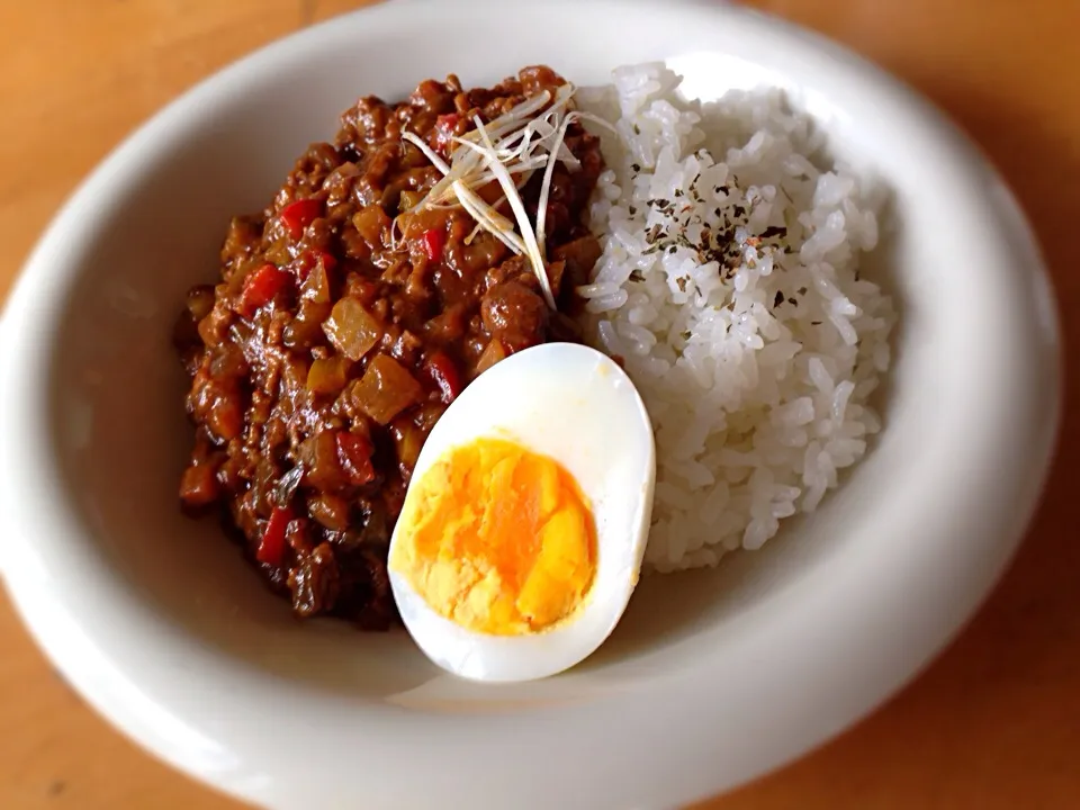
Longest side of the boiled egg half — how long? Give it in millimeters. Answer: About 54 mm, I think.
Longest side of the egg white — how long? Give it in millimeters. Answer: About 53 mm, I think.
What's the egg white's width? Give it in millimeters. Answer: Roughly 37 mm.
Would a 40 mm slot accommodate the white shredded garnish located at x=510, y=170 widthwise? (Y/N) Answer: Y.
The egg yolk — how wide is it in reality? Give it in millimeters. Answer: Somewhere near 31 mm.
